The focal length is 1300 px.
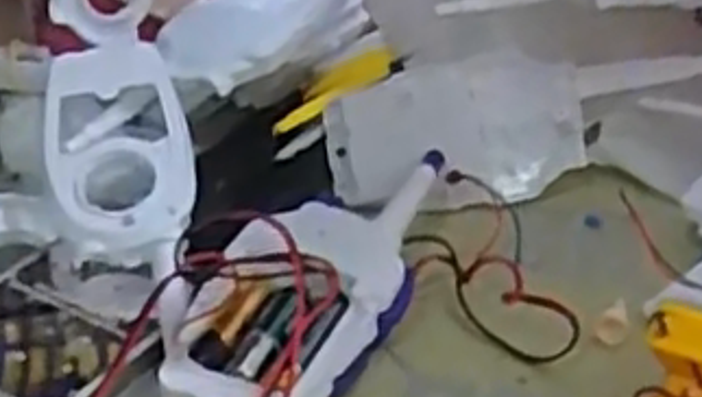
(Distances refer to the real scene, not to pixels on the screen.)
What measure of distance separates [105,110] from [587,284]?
213mm

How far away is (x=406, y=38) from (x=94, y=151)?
0.145m

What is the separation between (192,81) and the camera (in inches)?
22.53

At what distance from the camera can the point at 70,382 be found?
45.9cm

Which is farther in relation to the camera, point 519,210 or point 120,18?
point 120,18

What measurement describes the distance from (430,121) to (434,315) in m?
0.104

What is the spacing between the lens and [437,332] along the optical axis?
1.612ft

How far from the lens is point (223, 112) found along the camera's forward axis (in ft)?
2.164

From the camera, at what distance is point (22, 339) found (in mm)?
477

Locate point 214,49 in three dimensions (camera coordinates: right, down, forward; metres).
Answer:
(-0.062, -0.068, 0.593)

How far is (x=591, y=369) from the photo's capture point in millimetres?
455

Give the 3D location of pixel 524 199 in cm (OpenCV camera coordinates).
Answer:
(7.6, 0.0, 56.9)

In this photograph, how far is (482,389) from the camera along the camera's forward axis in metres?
0.452

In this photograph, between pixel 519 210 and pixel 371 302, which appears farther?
pixel 519 210

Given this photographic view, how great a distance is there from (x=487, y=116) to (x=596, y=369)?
15.0 cm

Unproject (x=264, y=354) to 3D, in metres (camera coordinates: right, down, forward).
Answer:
(-0.029, 0.053, 0.444)

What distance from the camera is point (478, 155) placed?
1.883 ft

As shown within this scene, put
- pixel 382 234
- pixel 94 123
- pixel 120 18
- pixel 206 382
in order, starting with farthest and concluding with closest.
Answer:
1. pixel 120 18
2. pixel 94 123
3. pixel 382 234
4. pixel 206 382

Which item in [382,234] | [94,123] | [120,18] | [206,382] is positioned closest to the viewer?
[206,382]

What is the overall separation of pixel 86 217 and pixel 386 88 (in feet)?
0.466

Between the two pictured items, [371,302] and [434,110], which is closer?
[371,302]

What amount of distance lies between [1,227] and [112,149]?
0.203 feet

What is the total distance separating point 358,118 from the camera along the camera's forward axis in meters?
0.568
